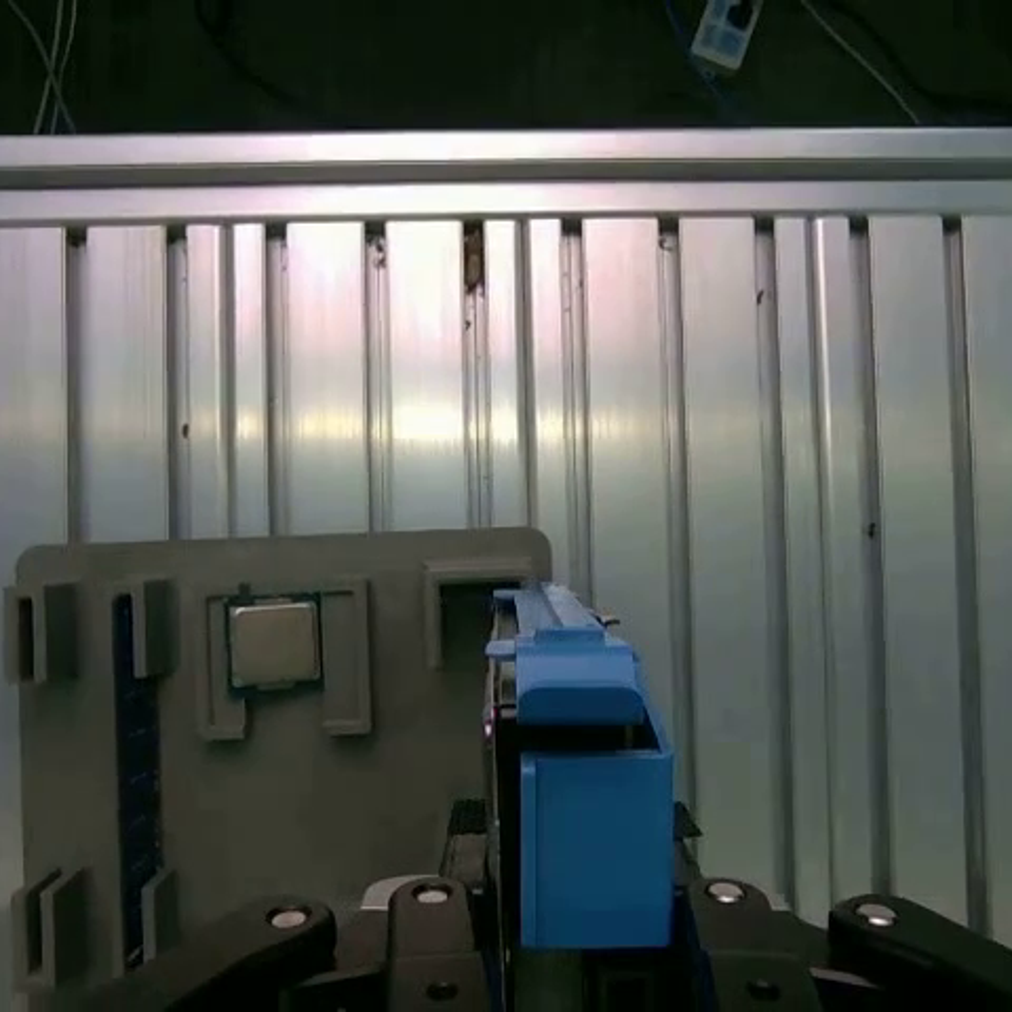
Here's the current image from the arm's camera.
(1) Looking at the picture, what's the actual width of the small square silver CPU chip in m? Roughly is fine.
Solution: ~0.03 m.
